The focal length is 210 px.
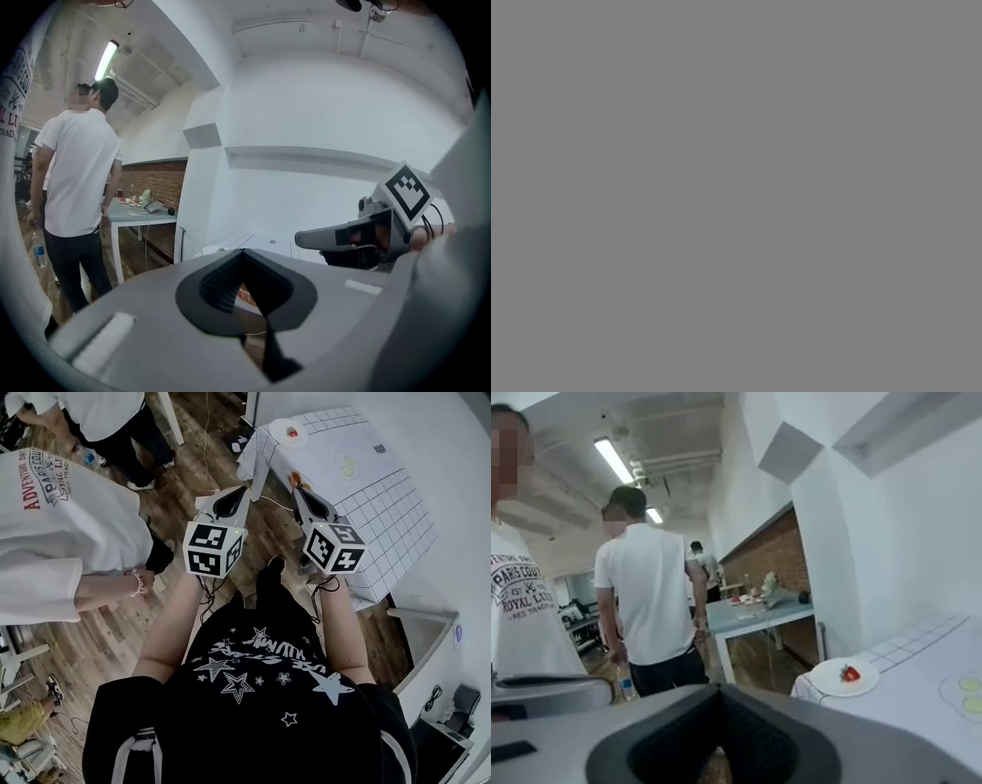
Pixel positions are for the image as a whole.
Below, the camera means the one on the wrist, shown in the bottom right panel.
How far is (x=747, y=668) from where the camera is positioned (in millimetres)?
2171

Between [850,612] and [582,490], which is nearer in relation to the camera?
[850,612]

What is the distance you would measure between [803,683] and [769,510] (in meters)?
1.410

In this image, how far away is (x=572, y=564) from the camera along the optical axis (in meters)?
4.290

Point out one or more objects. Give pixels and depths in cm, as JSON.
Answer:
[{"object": "plain white shirt", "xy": [644, 590], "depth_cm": 88.6}]

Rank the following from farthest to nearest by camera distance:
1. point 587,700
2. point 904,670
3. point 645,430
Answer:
1. point 645,430
2. point 904,670
3. point 587,700

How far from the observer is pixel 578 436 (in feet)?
5.964

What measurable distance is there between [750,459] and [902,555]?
149.0 cm

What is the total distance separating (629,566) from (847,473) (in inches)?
39.96

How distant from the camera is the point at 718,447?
2671 millimetres

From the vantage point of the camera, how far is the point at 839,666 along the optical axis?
44.2 centimetres

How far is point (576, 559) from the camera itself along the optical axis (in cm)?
430.5

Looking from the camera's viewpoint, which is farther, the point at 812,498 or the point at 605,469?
the point at 605,469

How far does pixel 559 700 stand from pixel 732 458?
8.425 feet

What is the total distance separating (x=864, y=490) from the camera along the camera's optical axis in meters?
0.760

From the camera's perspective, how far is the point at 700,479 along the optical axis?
359.5cm

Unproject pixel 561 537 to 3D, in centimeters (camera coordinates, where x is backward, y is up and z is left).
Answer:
(-418.8, 124.0, 434.6)

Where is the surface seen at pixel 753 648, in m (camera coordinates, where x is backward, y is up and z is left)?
(-2.643, -0.773, -0.216)
